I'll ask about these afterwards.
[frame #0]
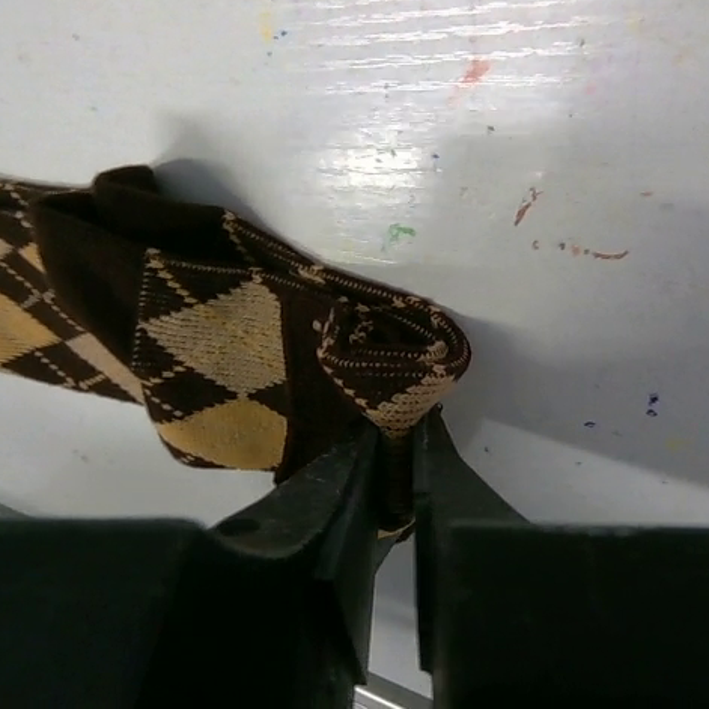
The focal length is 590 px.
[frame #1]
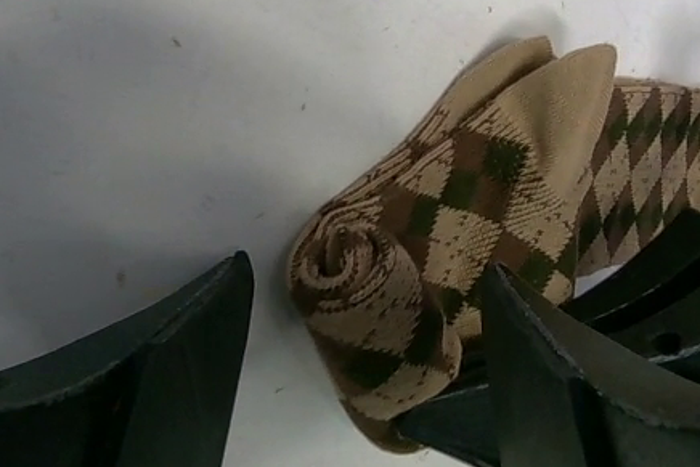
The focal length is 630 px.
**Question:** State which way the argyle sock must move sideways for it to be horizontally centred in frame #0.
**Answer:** Right.

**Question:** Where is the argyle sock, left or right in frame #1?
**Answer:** Right.

